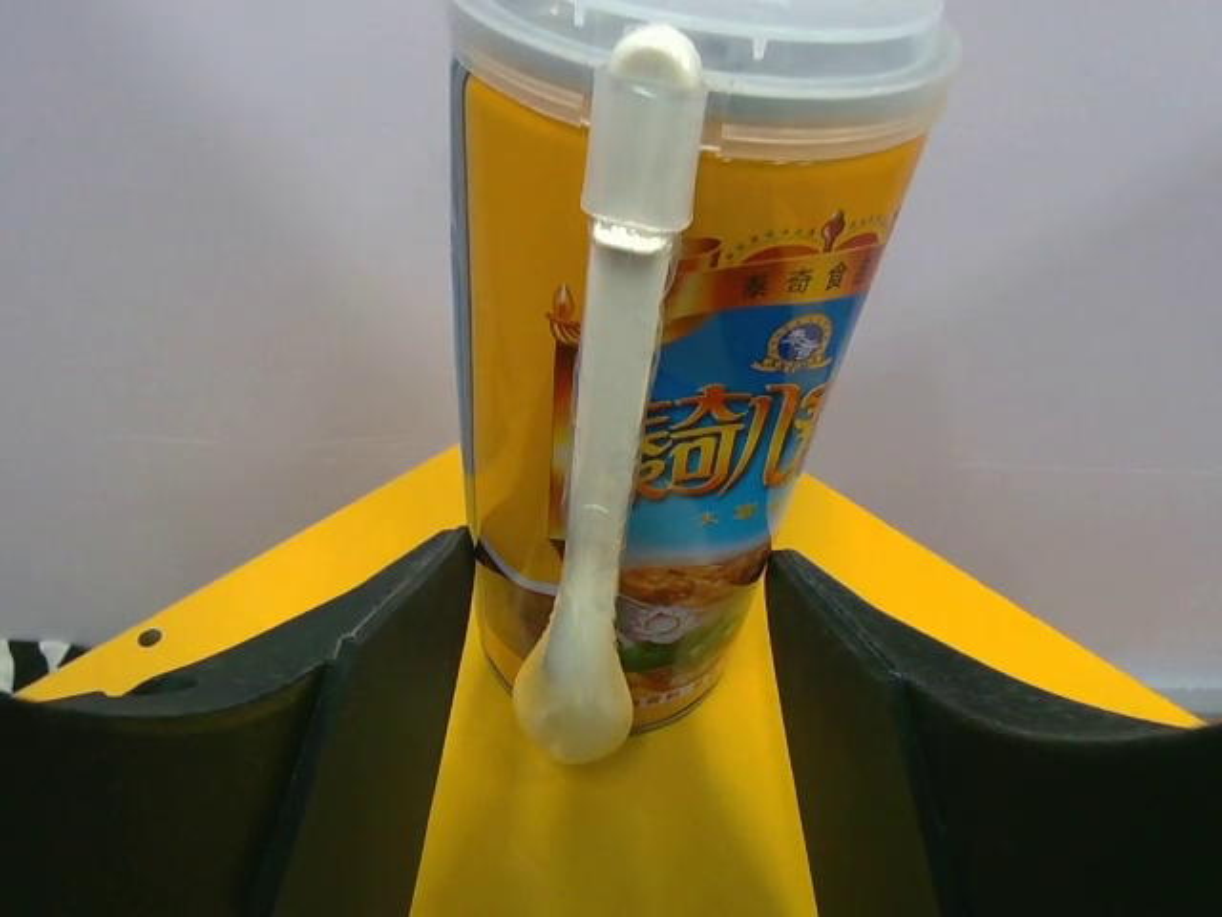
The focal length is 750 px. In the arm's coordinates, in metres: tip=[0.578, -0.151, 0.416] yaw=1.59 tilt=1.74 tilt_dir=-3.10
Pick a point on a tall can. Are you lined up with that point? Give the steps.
Tall can: at (825, 86)
Going straight down, the gripper lands at: (599, 688)
Gap right in the picture ≈ 0.013 m
Gap up in the picture ≈ -0.017 m, after correcting for the viewing angle (in raw pixels, the point is above the landing spot)
Picture right, in the arm's axes = (cos(yaw), sin(yaw)) = (cos(1.59), sin(1.59)) = (-0.019, 1.000)
Picture up, in the arm's axes = (-sin(yaw), cos(yaw)) = (-1.000, -0.019)
Move = gap right * picture right + gap up * picture up = 0.013 * (-0.019, 1.000) + (-0.017) * (-1.000, -0.019) = (0.017, 0.013) m
Goal = tip + move = (0.578, -0.151) + (0.017, 0.013) = (0.595, -0.138) m
Length of the move = sqrt(0.017^2 + 0.013^2) = 0.021 m
Lined up (within 0.02 m)? 0.021 >= 0.02, so no
